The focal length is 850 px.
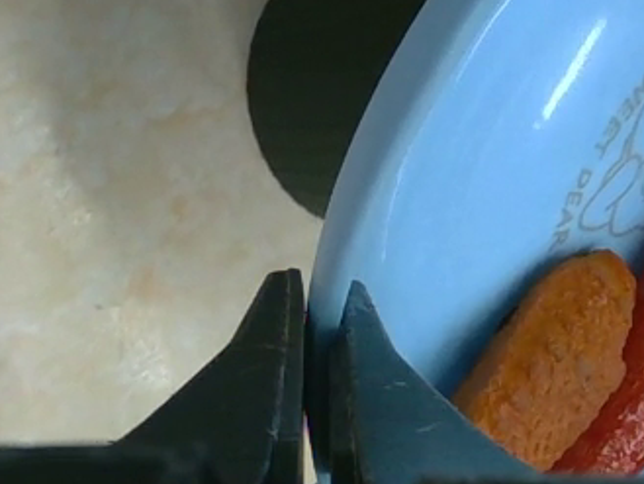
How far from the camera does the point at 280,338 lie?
0.371ft

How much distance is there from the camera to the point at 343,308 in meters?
0.12

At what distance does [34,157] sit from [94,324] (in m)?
0.10

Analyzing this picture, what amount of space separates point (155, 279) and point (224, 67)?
132mm

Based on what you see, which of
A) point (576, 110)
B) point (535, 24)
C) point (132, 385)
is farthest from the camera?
point (132, 385)

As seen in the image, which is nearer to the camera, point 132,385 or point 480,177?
point 480,177

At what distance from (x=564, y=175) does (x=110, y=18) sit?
35.2 centimetres

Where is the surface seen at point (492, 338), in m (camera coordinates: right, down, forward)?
(0.035, 0.020, 0.178)

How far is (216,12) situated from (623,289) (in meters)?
0.37

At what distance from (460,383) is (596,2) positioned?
81 mm

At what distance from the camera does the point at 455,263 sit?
6.26 inches

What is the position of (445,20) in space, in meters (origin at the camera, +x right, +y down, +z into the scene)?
(0.015, -0.028, 0.104)

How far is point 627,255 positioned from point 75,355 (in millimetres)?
343

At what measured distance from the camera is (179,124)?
19.23 inches

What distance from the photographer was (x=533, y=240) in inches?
6.75

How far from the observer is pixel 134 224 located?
47.6 centimetres

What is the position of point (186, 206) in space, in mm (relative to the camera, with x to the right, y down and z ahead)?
(-79, -21, 495)

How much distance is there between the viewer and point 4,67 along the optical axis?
42.6 centimetres

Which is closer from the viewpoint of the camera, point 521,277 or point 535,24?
point 535,24

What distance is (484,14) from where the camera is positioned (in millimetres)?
102

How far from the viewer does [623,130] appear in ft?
0.55

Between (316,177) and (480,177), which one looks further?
(316,177)

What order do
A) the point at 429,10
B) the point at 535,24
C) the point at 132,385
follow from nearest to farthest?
the point at 429,10 → the point at 535,24 → the point at 132,385
